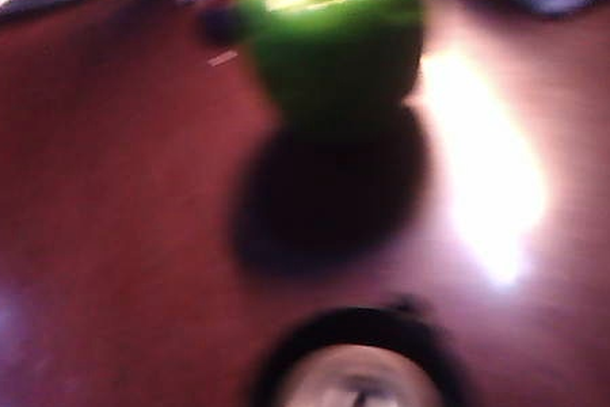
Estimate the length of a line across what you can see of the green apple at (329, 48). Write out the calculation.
Real span ≈ 6.4 cm
Edges: (248, 48), (420, 48)
Span in pixels = 420 − 248 = 172 px
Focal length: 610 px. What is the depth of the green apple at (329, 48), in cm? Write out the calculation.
Depth = focal length × real span / span in pixels = 610 × 6.4 / 172 = 22.7 cm
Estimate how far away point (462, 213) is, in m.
0.240
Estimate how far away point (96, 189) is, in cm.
28.0
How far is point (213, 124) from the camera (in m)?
0.293
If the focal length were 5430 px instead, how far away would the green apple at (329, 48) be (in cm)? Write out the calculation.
Depth = focal length × real span / span in pixels = 5430 × 6.4 / 172 = 202.0 cm
